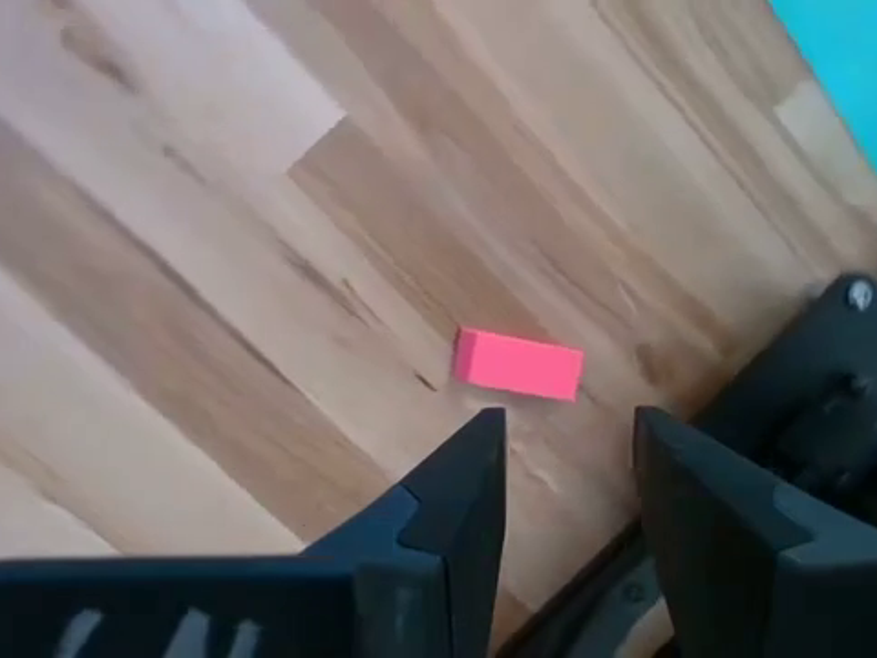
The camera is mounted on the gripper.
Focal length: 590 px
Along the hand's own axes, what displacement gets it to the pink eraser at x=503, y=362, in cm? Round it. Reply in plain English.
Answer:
The hand-frame displacement from the fingertips to the pink eraser at x=503, y=362 is 2 cm to the left, 4 cm down and 12 cm forward.
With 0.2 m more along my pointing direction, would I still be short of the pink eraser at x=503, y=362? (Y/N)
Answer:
N
